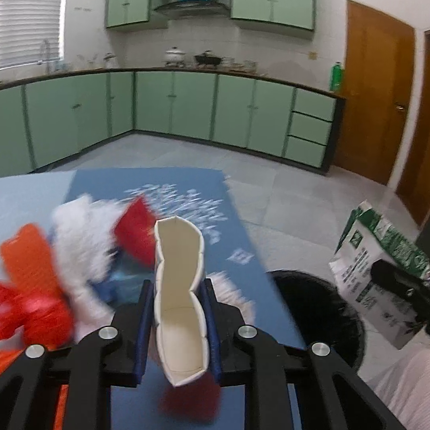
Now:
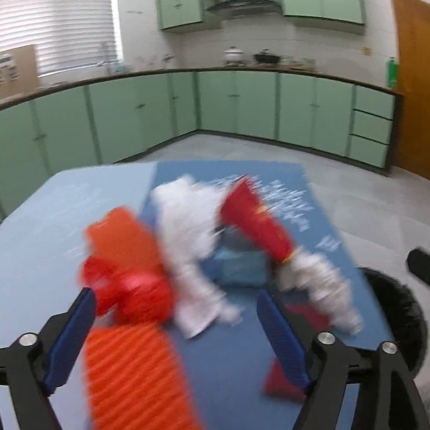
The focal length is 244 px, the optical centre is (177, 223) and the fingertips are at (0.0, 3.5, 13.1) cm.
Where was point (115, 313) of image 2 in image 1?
[22, 334]
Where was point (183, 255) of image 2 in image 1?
[78, 277]
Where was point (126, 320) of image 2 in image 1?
[28, 343]
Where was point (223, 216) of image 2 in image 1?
[116, 237]
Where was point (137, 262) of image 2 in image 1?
[40, 283]
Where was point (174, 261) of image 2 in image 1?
[69, 284]
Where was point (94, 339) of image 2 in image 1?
[1, 360]
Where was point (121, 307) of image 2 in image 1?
[25, 329]
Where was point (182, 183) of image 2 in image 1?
[80, 202]
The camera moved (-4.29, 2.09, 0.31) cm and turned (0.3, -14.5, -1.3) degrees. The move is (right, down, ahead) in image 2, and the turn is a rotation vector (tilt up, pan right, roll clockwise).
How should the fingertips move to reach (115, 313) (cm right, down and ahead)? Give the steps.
In image 1: (22, 334)
Lens distortion: too large to triangulate
Estimated depth ≈ 20.1 cm
Right of the camera ≈ -5.5 cm
Down from the camera ≈ 8.0 cm
Offset = (right, down, depth) − fingertips = (-5.5, 8.0, 20.1) − (0.0, 3.5, 13.1) = (-5.5, 4.5, 7.0) cm
Would closing now pinch that exact spot? no
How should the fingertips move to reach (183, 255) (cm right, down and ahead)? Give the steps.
In image 1: (78, 277)
Lens distortion: too large to triangulate
Estimated depth ≈ 22.3 cm
Right of the camera = (x − centre x) × depth / focal length = (183 − 177) × 22.3 / 244 = 0.5 cm
Down from the camera = (y − centre y) × depth / focal length = (255 − 223) × 22.3 / 244 = 2.9 cm
Offset = (right, down, depth) − fingertips = (0.5, 2.9, 22.3) − (0.0, 3.5, 13.1) = (0.5, -0.6, 9.2) cm
Would closing now pinch that exact spot? no
